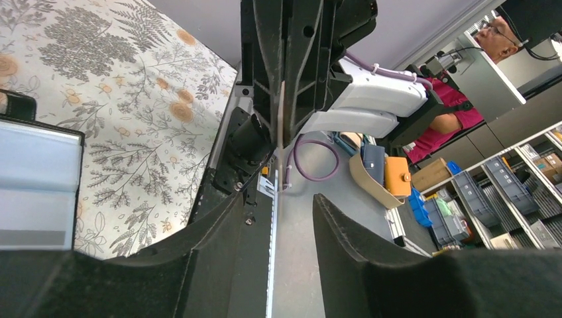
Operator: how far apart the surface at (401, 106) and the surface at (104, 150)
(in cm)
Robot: 41.8cm
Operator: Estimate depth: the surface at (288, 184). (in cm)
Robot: 52.1cm
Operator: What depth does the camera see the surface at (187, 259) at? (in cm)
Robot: 6.6cm
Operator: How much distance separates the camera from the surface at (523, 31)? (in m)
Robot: 0.691m
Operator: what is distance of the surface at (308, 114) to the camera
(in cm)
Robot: 23.0cm
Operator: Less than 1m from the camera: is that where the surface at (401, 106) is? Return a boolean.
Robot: true
